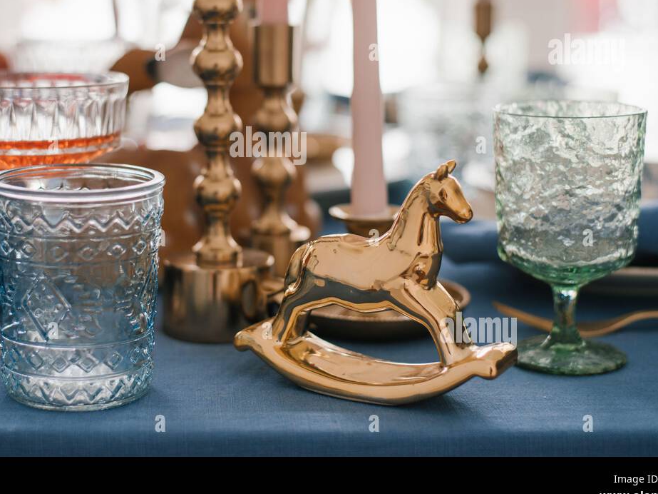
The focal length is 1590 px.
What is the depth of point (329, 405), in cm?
71.2
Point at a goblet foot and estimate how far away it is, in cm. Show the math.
Pixel: (568, 357)
Opposite edges: (519, 353), (628, 360)
Span in the image = sqrt((628 - 519)^2 + (360 - 353)^2) = 109 px
Real span ≈ 5.2 cm
Depth = focal length * real span / span in the image = 1590 * 5.2 / 109 = 75.9 cm
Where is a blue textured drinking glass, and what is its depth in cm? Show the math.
Pixel: (76, 281)
Opposite edges: (76, 165), (76, 409)
Span in the image = 409 - 165 = 244 px
Real span ≈ 10.8 cm
Depth = focal length * real span / span in the image = 1590 * 10.8 / 244 = 70.4 cm
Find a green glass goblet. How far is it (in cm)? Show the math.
Pixel: (567, 210)
Opposite edges: (567, 101), (567, 374)
Span in the image = 374 - 101 = 273 px
Real span ≈ 13.0 cm
Depth = focal length * real span / span in the image = 1590 * 13.0 / 273 = 75.7 cm
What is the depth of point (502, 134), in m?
0.77
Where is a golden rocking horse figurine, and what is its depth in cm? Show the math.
Pixel: (378, 288)
Opposite edges: (284, 375), (473, 213)
Span in the image = sqrt((473 - 284)^2 + (375 - 213)^2) = 249 px
Real span ≈ 11.3 cm
Depth = focal length * real span / span in the image = 1590 * 11.3 / 249 = 72.2 cm
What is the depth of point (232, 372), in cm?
75.3
